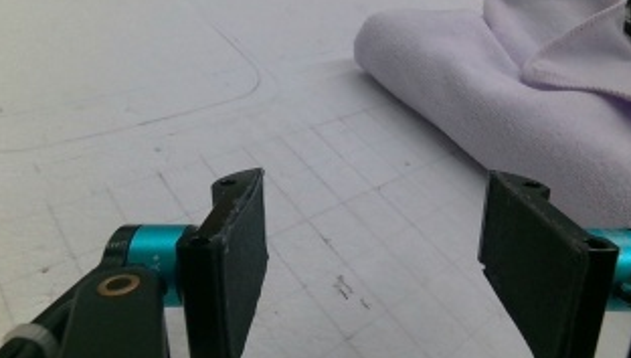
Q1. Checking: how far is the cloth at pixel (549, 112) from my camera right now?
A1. ~0.197 metres

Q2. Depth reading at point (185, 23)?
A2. ~0.271 metres

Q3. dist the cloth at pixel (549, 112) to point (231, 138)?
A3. ~0.146 metres

